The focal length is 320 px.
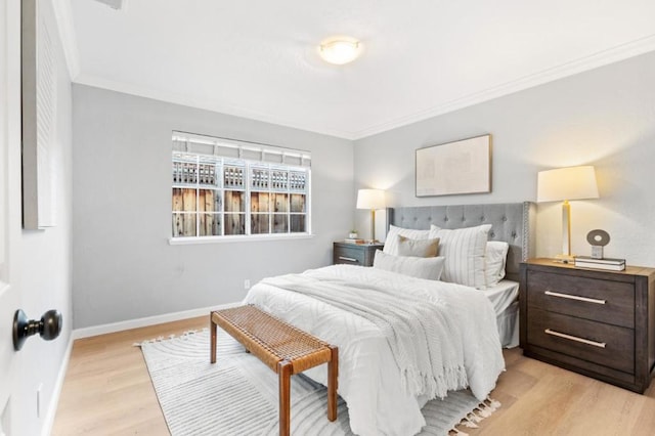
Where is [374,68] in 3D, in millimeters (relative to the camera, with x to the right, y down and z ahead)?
(410, -1320, 2840)

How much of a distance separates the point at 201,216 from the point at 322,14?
261 centimetres

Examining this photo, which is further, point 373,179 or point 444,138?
point 373,179

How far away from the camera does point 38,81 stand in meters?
1.31

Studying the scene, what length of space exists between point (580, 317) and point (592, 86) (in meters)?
1.91

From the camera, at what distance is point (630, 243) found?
2543mm

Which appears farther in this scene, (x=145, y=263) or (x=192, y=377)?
(x=145, y=263)

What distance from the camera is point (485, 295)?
2539 millimetres

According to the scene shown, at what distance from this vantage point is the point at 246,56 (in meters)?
2.67

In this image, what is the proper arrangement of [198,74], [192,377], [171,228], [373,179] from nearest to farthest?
[192,377] → [198,74] → [171,228] → [373,179]

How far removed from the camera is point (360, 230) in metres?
4.98

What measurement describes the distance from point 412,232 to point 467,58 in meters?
1.79

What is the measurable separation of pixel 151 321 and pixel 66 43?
2.58m

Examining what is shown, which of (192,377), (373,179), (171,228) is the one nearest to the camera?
(192,377)

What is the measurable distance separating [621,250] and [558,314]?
76cm

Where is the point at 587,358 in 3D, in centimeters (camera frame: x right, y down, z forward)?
(189, 102, 234)

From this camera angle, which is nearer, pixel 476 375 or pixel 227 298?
pixel 476 375

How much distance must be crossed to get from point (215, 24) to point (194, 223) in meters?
2.25

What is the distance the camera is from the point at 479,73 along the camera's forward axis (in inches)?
116

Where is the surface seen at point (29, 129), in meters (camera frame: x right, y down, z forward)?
(-1.04, -0.31, 1.12)

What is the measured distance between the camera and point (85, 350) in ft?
9.11

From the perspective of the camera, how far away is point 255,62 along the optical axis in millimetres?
2770

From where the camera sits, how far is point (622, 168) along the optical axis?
8.46 feet
